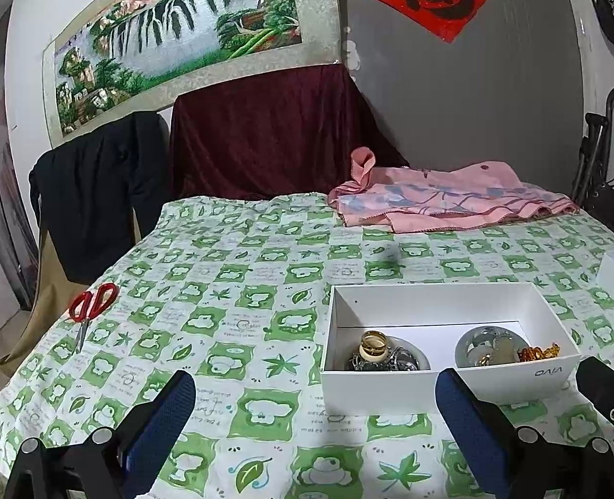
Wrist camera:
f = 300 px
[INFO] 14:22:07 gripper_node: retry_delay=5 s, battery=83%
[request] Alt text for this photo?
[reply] A robot's grippers face a patterned table holding an open white box of small trinkets, with a pair of scissors and a folded cloth nearby.
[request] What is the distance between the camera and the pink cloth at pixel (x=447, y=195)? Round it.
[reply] 50 cm
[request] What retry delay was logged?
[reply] The logged retry delay was 5 s.
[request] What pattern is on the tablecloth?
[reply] Green and white squares with leaves
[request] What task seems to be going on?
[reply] Sorting small jewellery-like items in a box
